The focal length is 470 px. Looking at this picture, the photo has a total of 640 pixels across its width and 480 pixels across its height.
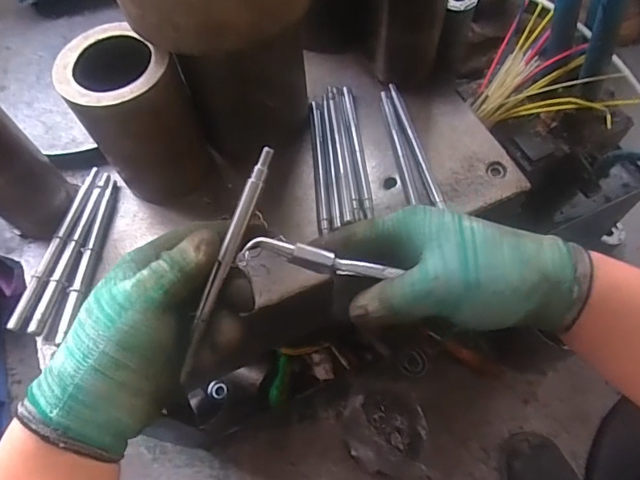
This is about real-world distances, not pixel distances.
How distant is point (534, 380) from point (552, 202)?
0.347 metres

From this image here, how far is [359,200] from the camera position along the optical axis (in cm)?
43.6

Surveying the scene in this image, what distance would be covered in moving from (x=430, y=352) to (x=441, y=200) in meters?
0.431

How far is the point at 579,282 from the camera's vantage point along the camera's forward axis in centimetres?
26.3

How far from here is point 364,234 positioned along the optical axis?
304 mm

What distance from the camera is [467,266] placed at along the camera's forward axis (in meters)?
0.263

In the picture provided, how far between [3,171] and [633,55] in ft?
4.401

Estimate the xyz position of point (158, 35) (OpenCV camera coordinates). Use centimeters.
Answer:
(-11.1, -14.1, 32.5)

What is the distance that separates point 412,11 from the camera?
431 mm

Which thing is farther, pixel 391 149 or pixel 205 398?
pixel 205 398

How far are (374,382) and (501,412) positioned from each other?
0.685 ft

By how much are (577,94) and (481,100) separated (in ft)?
0.338

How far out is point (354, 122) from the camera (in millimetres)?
482

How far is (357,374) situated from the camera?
2.609ft

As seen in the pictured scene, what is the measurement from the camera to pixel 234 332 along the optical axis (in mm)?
296

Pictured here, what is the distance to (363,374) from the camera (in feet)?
2.608

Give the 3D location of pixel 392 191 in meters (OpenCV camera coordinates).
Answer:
(0.069, -0.047, 0.450)

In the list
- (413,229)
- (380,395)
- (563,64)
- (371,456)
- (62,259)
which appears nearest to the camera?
(413,229)

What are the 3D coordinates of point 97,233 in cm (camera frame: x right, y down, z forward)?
(-20.4, -0.6, 43.4)

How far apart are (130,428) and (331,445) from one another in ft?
1.790

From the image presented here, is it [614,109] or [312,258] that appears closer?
[312,258]

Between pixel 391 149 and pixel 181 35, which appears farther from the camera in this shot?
pixel 391 149

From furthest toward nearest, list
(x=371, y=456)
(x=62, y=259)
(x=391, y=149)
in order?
(x=371, y=456) > (x=391, y=149) > (x=62, y=259)
